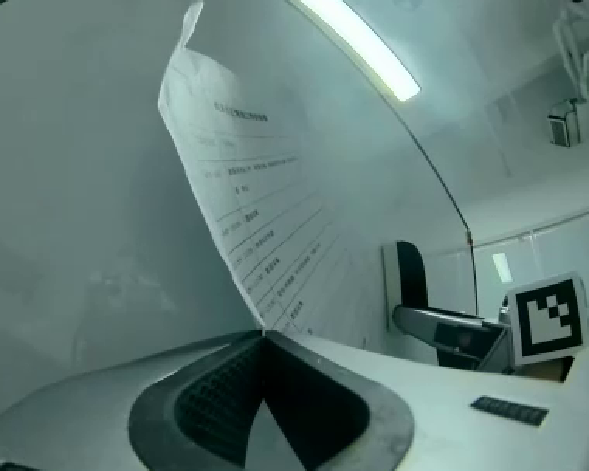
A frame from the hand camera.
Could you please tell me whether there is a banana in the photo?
No, there is no banana in the photo.

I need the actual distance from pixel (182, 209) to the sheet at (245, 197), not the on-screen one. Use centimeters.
4.4

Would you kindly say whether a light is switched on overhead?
Yes, it is on.

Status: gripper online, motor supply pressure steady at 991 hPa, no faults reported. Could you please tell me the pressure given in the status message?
991 hPa

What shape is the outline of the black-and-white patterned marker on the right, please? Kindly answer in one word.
Square

